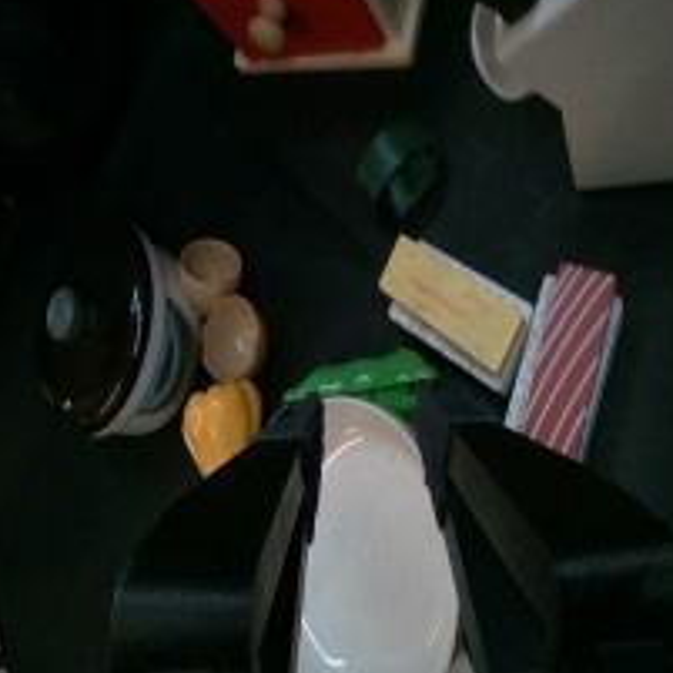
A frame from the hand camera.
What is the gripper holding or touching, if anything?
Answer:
A shallow white oval dish
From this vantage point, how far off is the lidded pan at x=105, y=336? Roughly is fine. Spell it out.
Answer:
Fourteen inches.
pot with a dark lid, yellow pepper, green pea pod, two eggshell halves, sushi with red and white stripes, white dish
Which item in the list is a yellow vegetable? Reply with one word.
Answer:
Pepper
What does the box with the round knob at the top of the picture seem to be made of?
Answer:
It seems to be made of wood, with part of it painted red.
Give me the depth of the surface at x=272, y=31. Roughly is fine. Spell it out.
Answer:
Fifteen inches.
